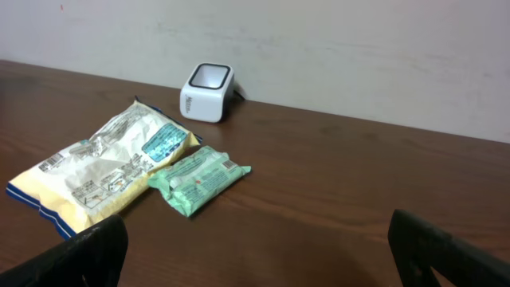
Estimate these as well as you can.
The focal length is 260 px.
If a divider is placed between the green packet at (190, 182) and the barcode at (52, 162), on which side of it in the image does the green packet at (190, 182) end up, right or left?
Answer: right
For the barcode to come late in a sideways sweep across the picture, which side should the sweep start on, left or right?
Answer: right
